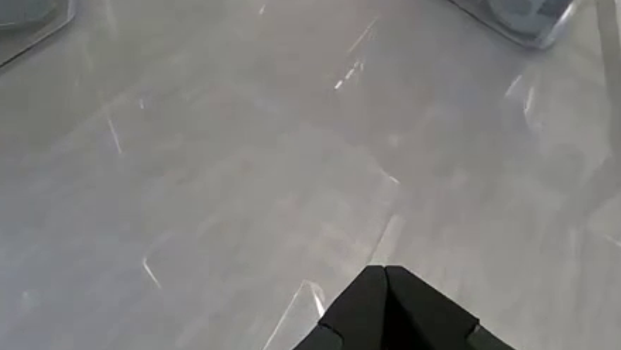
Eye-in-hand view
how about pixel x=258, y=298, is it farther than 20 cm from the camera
No.
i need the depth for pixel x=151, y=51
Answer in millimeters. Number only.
235
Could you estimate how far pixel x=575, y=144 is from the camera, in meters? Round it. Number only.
0.27
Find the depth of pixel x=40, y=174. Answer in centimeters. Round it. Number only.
18
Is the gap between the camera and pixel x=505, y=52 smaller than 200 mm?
No.
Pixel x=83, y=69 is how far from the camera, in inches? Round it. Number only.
9
